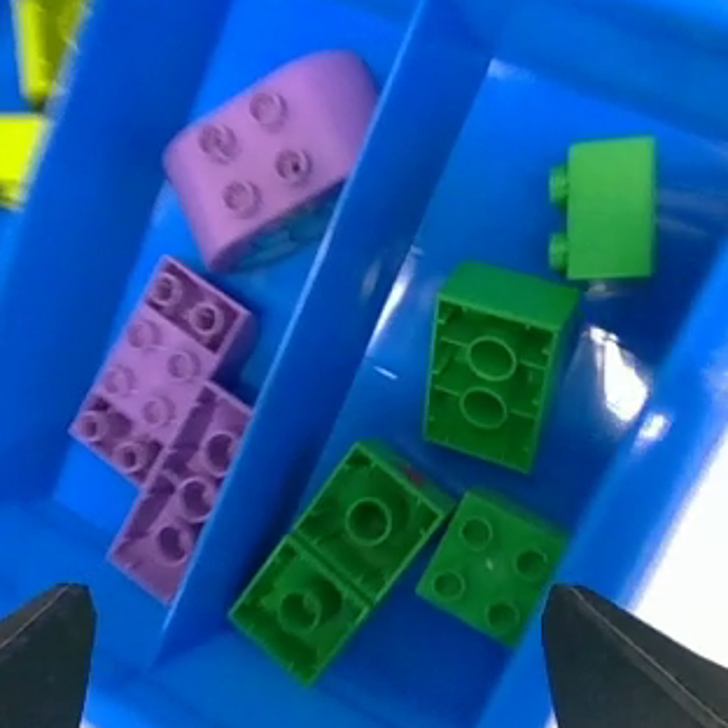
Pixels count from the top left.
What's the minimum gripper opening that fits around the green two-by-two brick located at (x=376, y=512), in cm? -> 3
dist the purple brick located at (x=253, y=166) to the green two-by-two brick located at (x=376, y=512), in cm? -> 10
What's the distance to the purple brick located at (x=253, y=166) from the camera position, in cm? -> 24
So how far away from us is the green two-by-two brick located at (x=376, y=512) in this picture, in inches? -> 10
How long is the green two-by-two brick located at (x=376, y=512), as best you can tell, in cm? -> 7
